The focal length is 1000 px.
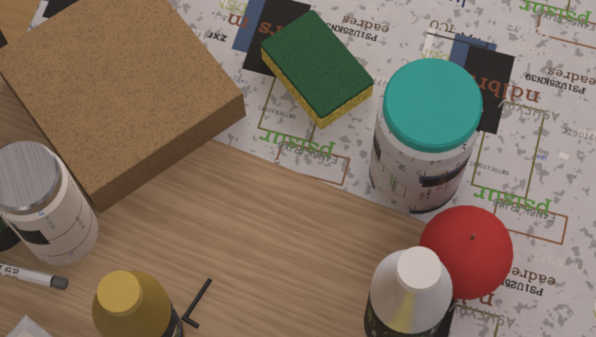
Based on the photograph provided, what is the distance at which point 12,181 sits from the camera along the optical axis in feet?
2.455

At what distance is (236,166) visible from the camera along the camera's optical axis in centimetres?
90.6

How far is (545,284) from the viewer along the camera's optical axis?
86.3 cm

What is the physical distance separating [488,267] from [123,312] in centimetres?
29.3

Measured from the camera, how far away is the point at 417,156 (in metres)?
0.765

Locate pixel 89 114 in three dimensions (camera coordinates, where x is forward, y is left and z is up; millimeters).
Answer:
(873, 180, 47)

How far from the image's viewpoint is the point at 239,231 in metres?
0.884

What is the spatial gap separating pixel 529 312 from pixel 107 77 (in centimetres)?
42.0

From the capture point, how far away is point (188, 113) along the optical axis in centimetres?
87.2

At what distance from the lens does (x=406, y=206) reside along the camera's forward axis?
2.843 feet

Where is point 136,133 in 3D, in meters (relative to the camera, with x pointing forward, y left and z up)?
(0.866, 0.138, 0.030)

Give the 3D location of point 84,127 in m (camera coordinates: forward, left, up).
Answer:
(0.869, 0.184, 0.035)

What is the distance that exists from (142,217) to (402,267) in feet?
0.966

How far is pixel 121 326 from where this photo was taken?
0.722 meters

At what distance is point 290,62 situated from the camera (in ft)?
2.992

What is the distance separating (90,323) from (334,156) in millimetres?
259

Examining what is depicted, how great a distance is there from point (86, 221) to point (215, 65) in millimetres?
178

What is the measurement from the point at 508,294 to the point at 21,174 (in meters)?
0.416
